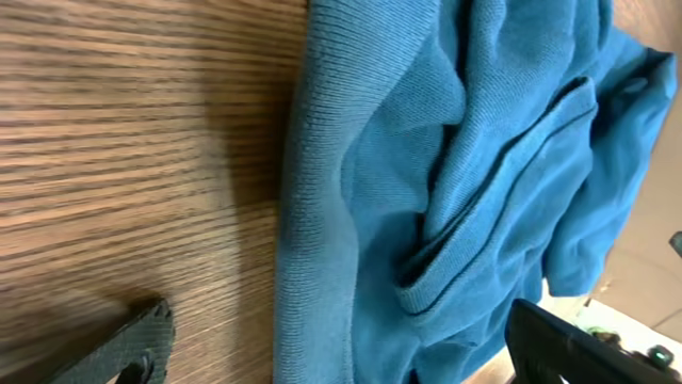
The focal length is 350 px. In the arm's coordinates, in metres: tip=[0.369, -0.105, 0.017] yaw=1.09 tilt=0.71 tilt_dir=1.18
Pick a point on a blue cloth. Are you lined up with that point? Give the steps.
Blue cloth: pixel (482, 106)
Spot straight below the gripper: (299, 281)
Offset right in the image ≈ 0.069 m
Offset up in the image ≈ 0.049 m
Image right, in the arm's axes = (cos(yaw), sin(yaw)) = (cos(1.09), sin(1.09)) = (0.462, 0.887)
Image up, in the arm's axes = (-sin(yaw), cos(yaw)) = (-0.887, 0.462)
Move = offset right * image right + offset up * image up = 0.069 * (0.462, 0.887) + 0.049 * (-0.887, 0.462) = (-0.012, 0.084) m
New position = tip + move = (0.369, -0.105) + (-0.012, 0.084) = (0.357, -0.021) m
Distance to move = sqrt((-0.012)^2 + 0.084^2) = 0.085 m
Lined up (within 0.02 m)? 0.085 >= 0.02, so no
